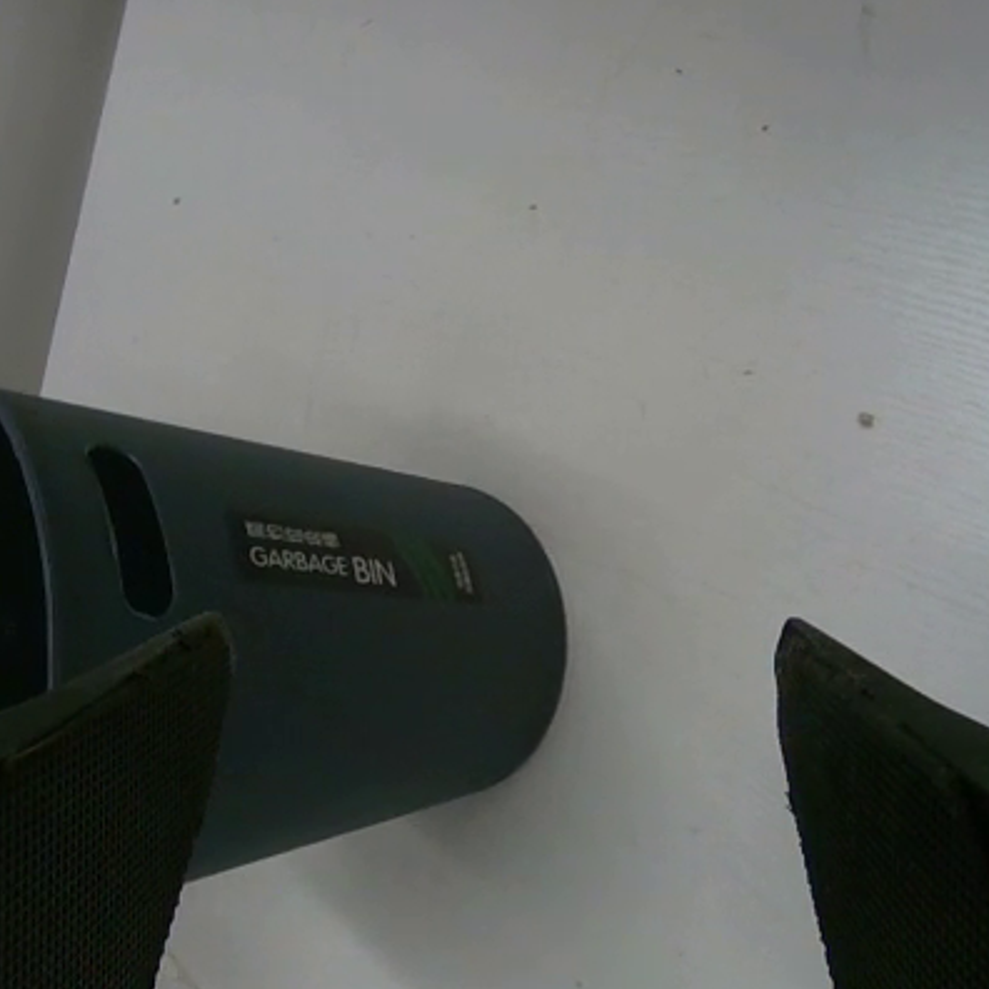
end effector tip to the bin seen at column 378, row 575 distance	22.7 cm
